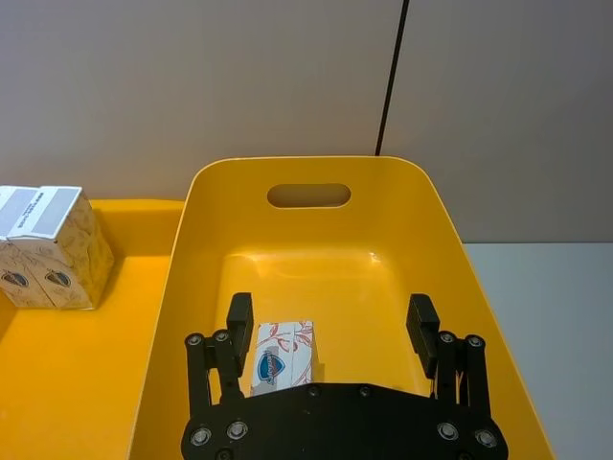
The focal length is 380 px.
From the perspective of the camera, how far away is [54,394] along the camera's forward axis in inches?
11.79

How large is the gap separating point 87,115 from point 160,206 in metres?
0.096

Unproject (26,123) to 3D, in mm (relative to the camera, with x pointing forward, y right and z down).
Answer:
(306, -232, -88)

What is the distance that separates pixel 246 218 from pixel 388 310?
0.545 feet

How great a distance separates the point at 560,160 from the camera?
34.7 cm

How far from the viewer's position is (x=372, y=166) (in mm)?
343

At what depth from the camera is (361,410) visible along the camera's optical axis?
0.113 metres

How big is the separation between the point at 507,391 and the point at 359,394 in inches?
5.71

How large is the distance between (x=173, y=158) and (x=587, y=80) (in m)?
0.345

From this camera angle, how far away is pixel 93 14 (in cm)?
25.0

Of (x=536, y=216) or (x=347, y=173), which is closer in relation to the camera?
(x=347, y=173)

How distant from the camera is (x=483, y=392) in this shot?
12.9 cm

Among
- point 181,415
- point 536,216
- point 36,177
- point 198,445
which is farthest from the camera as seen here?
point 536,216

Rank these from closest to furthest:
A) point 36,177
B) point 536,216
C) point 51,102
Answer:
point 51,102, point 36,177, point 536,216

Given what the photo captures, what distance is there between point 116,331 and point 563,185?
0.449 meters

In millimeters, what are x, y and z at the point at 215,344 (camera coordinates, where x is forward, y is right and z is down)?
(146, -36, 44)

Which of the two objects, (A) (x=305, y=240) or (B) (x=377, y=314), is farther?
(A) (x=305, y=240)

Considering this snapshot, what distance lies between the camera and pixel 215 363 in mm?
145

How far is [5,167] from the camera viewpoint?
338 millimetres

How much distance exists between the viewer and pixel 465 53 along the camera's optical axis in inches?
10.82

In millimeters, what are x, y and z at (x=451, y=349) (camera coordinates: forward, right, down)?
(142, 55, 45)

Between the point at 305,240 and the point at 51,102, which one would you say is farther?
the point at 305,240

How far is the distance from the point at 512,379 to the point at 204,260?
0.245 m
